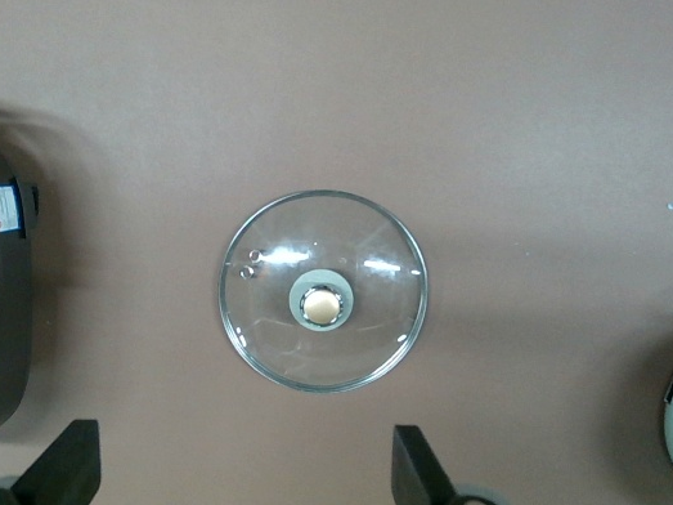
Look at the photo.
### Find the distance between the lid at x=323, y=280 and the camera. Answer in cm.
54.9 centimetres

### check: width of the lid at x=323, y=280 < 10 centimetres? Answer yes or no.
no

